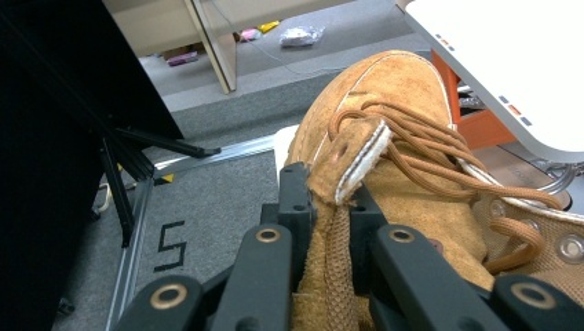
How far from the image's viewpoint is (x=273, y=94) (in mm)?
1698

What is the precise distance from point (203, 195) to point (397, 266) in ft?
4.339

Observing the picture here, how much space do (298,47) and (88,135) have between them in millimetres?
1355

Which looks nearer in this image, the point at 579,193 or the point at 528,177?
the point at 528,177

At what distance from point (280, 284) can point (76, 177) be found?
1365mm

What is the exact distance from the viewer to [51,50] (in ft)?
3.188

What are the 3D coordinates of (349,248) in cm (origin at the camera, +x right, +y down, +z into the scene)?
(1.6, 2.3, 8.3)

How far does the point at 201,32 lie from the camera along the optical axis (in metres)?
1.521

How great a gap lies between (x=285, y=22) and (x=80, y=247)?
195.5 centimetres

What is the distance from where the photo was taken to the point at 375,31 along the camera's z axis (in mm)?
1944

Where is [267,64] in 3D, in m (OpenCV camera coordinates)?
(-0.151, -0.659, 1.931)

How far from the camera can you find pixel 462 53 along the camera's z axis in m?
0.282

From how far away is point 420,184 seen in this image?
15.0cm

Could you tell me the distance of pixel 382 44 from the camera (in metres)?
1.823

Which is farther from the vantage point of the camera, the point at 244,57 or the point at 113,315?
the point at 244,57

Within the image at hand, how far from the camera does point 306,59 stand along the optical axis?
1875 mm

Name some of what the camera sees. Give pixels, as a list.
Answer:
- tan boot (386, 124)

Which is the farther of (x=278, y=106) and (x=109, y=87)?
(x=278, y=106)
